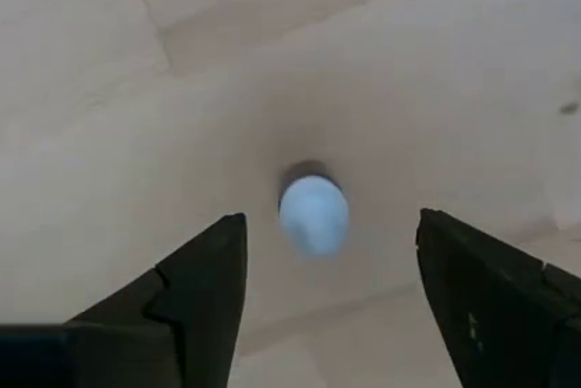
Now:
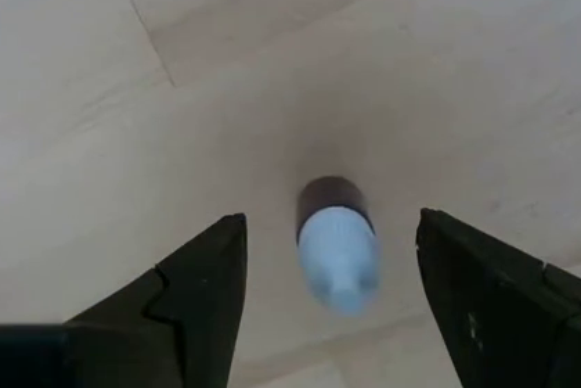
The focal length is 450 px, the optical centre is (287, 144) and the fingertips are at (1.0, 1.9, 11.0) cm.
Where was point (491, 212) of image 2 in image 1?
[450, 201]
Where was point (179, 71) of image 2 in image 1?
[179, 65]
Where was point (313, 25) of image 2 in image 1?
[297, 33]
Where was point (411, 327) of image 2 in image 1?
[382, 302]
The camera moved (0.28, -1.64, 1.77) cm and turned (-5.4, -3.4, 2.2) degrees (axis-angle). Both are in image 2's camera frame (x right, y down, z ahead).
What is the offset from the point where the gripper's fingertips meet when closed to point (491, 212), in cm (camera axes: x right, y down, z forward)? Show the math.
In image 1: (450, 201)
Lens distortion: small
Corrected for the turn = (450, 201) rotated by (5.4, 3.4, -2.2) degrees = (481, 152)
Parallax in y = 152 − 212 = -60 px
Pixels from centre = 152 − 144 = 8 px
Depth = (focal length × move down − pixels from centre × move ahead) / parallax = (450 × (-1.64) − 8 × 1.77) / (-60) = (-738 − 14.16) / (-60) = -752.16 / (-60) = 12.5 cm
Right of the camera = (x − centre x) × depth / focal length = (491 − 287) × 12.5 / 450 = 5.7 cm
Down from the camera = (y − centre y) × depth / focal length = (212 − 144) × 12.5 / 450 = 1.9 cm
Offset = (right, down, depth) − fingertips = (5.7, 1.9, 12.5) − (1.0, 1.9, 11.0) = (4.7, 0.0, 1.5) cm
Between the fingers? maybe
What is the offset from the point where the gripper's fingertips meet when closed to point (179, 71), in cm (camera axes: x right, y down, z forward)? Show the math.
In image 1: (179, 65)
Lens distortion: small
Corrected for the turn = (179, 65) rotated by (5.4, 3.4, -2.2) degrees = (201, 25)
Parallax in y = 25 − 71 = -46 px
Pixels from centre = 25 − 144 = -119 px
Depth = (focal length × move down − pixels from centre × move ahead) / parallax = (450 × (-1.64) − (-119) × 1.77) / (-46) = (-738 − (-210.63)) / (-46) = -527.37 / (-46) = 11.5 cm
Right of the camera = (x − centre x) × depth / focal length = (179 − 287) × 11.5 / 450 = -2.8 cm
Down from the camera = (y − centre y) × depth / focal length = (71 − 144) × 11.5 / 450 = -1.9 cm
Offset = (right, down, depth) − fingertips = (-2.8, -1.9, 11.5) − (1.0, 1.9, 11.0) = (-3.8, -3.8, 0.5) cm
Between the fingers? no
